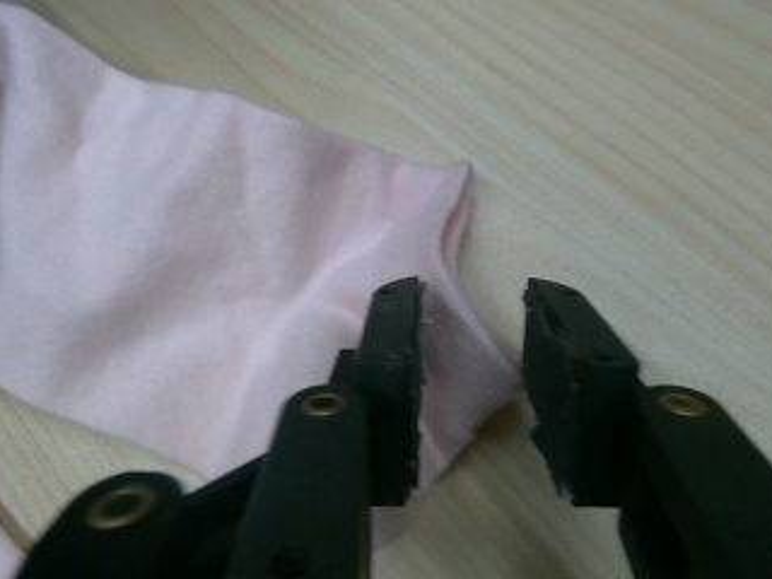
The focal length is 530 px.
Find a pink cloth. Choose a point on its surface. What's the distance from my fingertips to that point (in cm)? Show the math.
Where the fingertips would meet: at (470, 319), depth ~ 11.2 cm
Pink cloth: at (165, 235), depth ~ 10.4 cm
Ahead = object depth - fingertip depth = 10.4 - 11.2 = -0.8 cm
Right of the fingertips ~ -6.1 cm
Down from the fingertips ~ -1.7 cm
Distance = sqrt(ahead**2 + right**2 + down**2) = sqrt((-0.8)**2 + (-6.1)**2 + (-1.7)**2) = 6.4 cm
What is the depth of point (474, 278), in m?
0.125
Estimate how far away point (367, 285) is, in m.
0.110
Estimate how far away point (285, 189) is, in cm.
11.4
